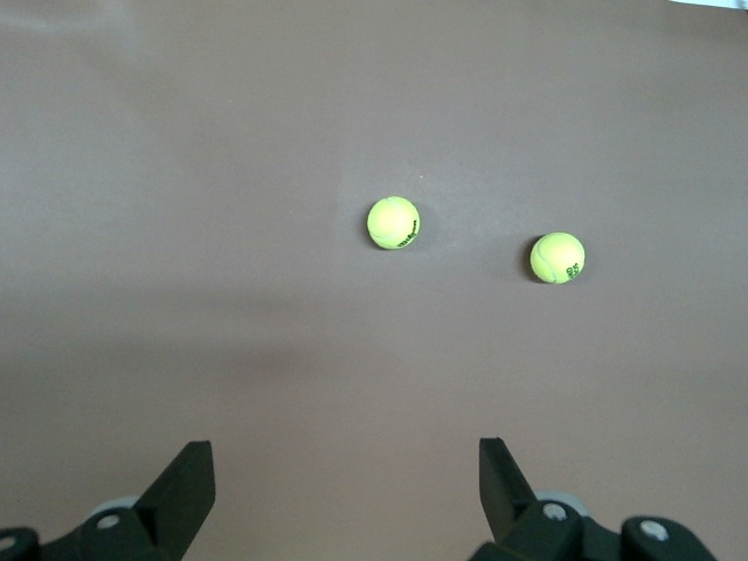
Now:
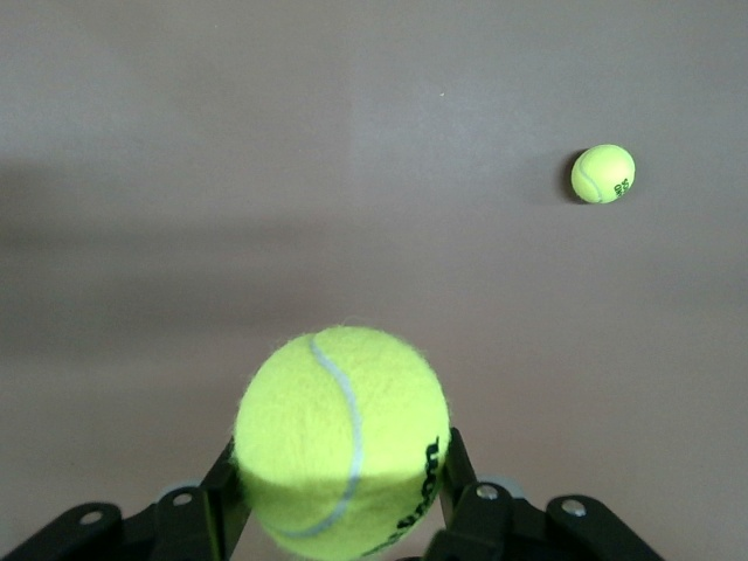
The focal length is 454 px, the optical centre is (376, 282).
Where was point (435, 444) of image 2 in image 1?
moved
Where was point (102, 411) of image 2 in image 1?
[62, 445]
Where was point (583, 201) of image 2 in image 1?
[540, 280]
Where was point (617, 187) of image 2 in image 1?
[569, 270]
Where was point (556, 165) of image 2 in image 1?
[518, 246]
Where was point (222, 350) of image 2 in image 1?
[194, 391]
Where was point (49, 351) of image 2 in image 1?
[20, 378]
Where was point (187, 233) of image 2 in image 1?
[177, 276]
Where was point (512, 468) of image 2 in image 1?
[466, 535]
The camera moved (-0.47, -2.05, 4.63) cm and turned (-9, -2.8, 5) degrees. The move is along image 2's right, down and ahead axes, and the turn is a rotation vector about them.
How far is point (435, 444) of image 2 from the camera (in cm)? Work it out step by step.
In image 1: it moved, so can't triangulate
Depth ≈ 13.1 cm
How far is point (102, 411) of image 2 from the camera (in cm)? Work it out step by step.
In image 1: (62, 445)
Lens distortion: small
With the camera's turn undone = (62, 445) rotated by (9, 2.8, -5) degrees = (118, 388)
Shift in y = 388 - 411 = -23 px
Pixels from centre = 388 - 282 = 106 px
Depth = (focal length × move down - pixels from centre × move ahead) / shift = (454 × (-2.05) - 106 × 4.63) / (-23) = (-930.7 - 490.78) / (-23) = -1421.48 / (-23) = 61.8 cm
